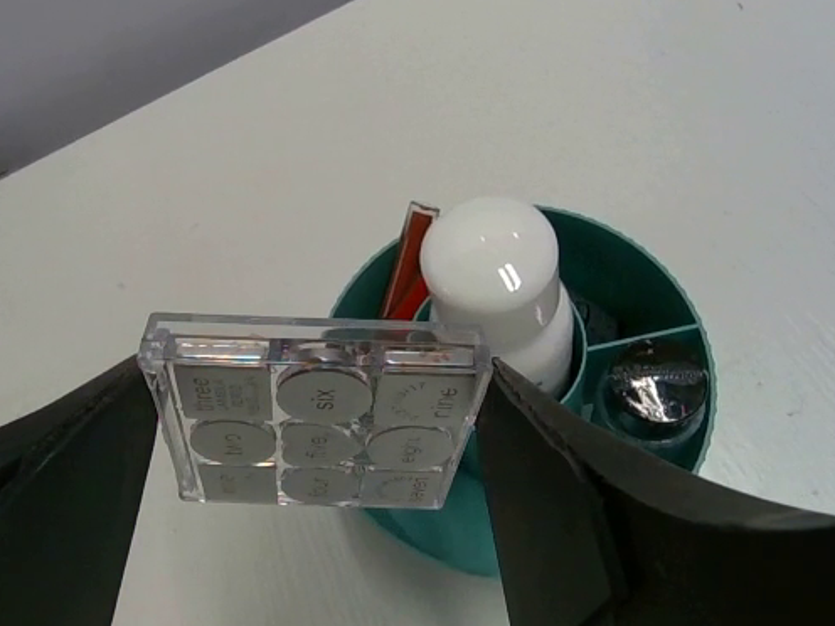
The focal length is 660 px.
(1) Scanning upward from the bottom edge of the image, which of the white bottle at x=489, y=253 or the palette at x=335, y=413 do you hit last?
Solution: the white bottle
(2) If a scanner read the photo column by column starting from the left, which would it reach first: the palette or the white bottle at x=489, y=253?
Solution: the palette
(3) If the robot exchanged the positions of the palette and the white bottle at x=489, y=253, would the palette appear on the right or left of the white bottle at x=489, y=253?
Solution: right
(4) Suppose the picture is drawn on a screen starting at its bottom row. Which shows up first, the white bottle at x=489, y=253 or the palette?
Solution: the palette
